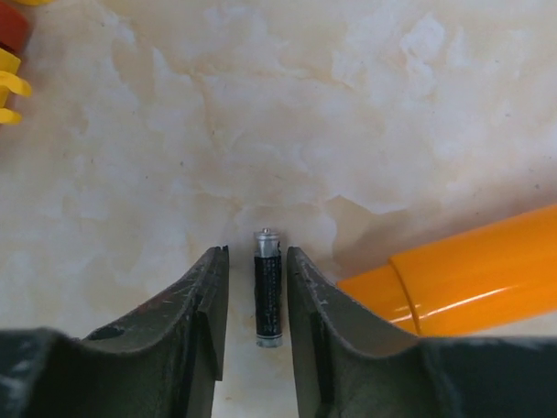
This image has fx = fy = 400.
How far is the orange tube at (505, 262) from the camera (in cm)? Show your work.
Real span ≈ 3.0 cm
Opposite edges: (494, 223), (522, 318)
Apparent span = √((522 - 494)² + (318 - 223)²) = 99 px
Depth = focal length × real span / apparent span = 400 × 3.0 / 99 = 12.1 cm
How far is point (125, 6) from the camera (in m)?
0.16
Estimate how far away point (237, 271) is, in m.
0.15
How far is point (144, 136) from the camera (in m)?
0.16
